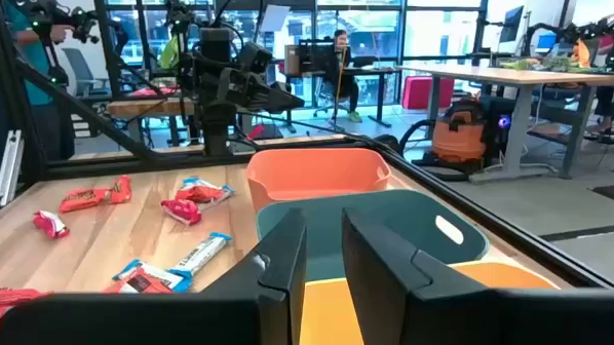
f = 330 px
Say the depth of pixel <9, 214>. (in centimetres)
52.4 cm
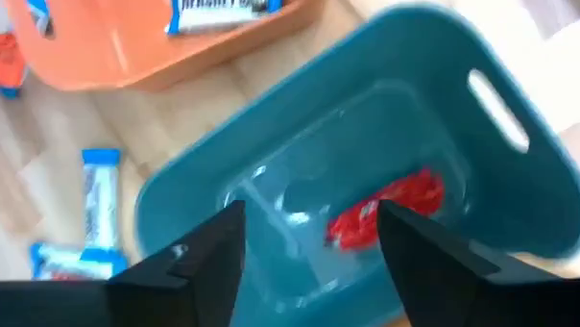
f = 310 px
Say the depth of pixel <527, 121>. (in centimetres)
14.6 cm
